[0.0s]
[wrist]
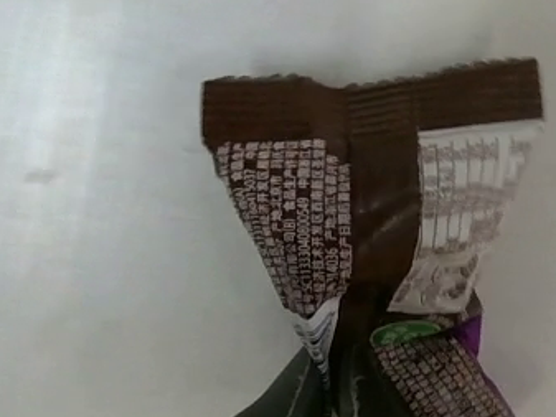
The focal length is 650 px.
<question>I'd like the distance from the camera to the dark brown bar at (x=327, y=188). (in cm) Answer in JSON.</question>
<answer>{"result_cm": 11.5}</answer>
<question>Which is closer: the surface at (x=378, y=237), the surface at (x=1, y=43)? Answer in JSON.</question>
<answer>{"result": "surface at (x=378, y=237)"}</answer>
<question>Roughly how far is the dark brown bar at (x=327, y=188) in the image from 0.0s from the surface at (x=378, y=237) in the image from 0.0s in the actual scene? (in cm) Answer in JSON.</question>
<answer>{"result_cm": 1.3}</answer>
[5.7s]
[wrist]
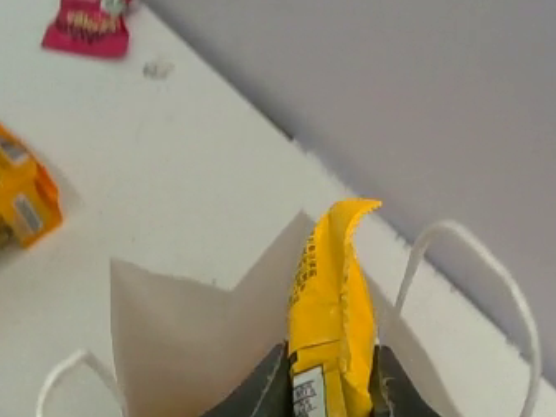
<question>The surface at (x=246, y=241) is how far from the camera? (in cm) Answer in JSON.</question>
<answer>{"result_cm": 61.9}</answer>
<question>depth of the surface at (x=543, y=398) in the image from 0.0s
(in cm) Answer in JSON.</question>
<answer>{"result_cm": 15.7}</answer>
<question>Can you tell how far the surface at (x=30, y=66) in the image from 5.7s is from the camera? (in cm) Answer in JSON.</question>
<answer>{"result_cm": 72.3}</answer>
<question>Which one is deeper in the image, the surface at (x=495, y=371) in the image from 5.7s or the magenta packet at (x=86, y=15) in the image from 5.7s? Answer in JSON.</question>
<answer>{"result": "magenta packet at (x=86, y=15) in the image from 5.7s"}</answer>
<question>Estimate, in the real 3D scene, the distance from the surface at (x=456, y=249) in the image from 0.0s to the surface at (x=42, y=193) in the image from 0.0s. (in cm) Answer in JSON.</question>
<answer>{"result_cm": 9.1}</answer>
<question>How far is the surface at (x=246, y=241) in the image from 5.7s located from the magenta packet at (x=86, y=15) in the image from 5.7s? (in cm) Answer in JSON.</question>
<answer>{"result_cm": 33.0}</answer>
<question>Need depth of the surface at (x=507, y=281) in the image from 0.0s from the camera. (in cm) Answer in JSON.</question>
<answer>{"result_cm": 15.1}</answer>
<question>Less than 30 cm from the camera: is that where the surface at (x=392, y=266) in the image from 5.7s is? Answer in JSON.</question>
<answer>{"result": false}</answer>
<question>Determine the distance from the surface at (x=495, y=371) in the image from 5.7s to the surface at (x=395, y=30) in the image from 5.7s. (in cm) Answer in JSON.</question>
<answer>{"result_cm": 30.9}</answer>
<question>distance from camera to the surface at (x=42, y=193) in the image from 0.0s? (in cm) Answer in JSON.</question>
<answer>{"result_cm": 15.1}</answer>
